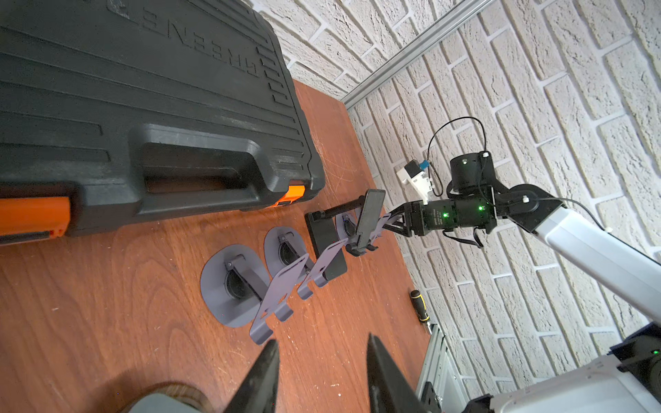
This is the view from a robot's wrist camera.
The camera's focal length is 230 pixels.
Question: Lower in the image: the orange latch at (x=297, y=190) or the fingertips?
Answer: In the image, the fingertips appear lower than the orange latch at (x=297, y=190).

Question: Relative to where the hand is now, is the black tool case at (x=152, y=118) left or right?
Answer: With the gripper as reference, the black tool case sits to the left.

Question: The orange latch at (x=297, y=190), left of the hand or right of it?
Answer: With the gripper as reference, the orange latch at (x=297, y=190) sits to the left.

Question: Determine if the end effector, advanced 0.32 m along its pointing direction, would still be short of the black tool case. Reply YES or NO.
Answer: NO

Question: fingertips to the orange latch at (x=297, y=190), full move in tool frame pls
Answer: The TCP reaches the orange latch at (x=297, y=190) after a tool-frame translation of 0.038 m left, 0.026 m down and 0.226 m forward.

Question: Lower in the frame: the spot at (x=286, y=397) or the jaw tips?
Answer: In the frame, the spot at (x=286, y=397) appears lower than the jaw tips.

